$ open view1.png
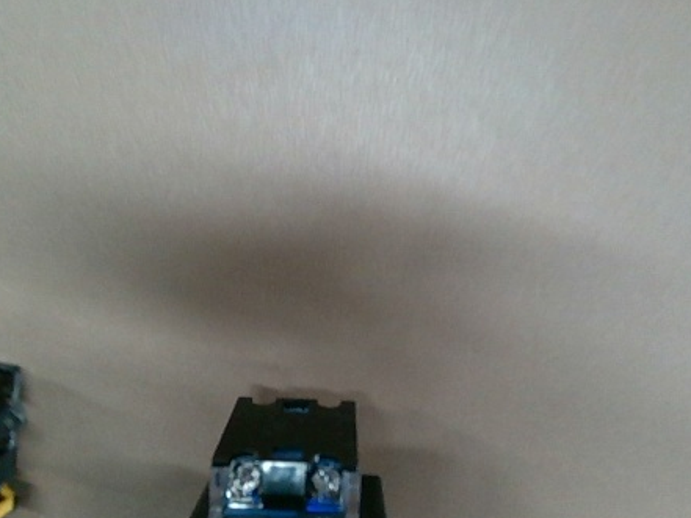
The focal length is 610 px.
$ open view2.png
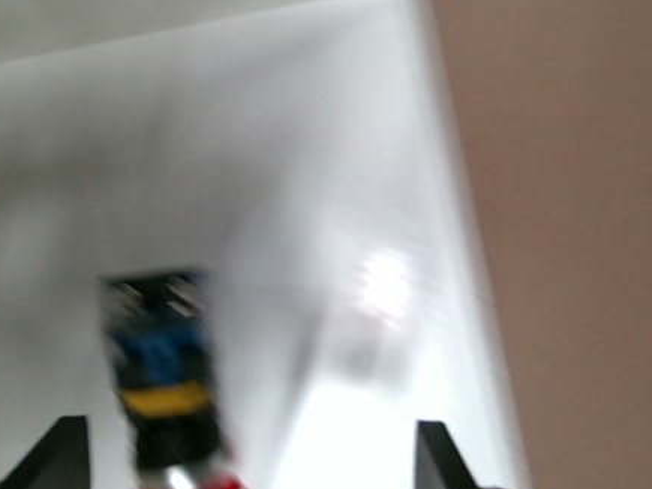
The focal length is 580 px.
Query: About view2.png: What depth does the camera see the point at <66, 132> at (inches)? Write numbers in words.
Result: eight inches
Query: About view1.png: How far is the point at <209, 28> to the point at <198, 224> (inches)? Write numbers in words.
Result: two inches
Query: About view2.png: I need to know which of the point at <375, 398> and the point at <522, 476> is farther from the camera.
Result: the point at <522, 476>
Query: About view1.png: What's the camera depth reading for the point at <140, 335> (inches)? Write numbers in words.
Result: six inches
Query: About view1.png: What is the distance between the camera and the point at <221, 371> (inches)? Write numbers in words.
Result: six inches
